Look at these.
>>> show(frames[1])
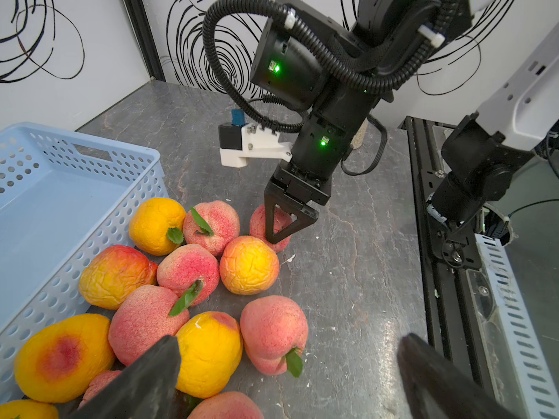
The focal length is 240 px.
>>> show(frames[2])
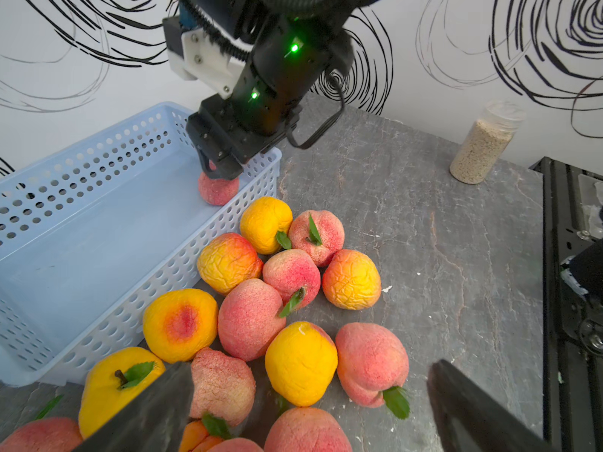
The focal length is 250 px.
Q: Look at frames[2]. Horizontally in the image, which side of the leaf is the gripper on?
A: left
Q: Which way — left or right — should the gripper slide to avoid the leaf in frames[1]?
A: right
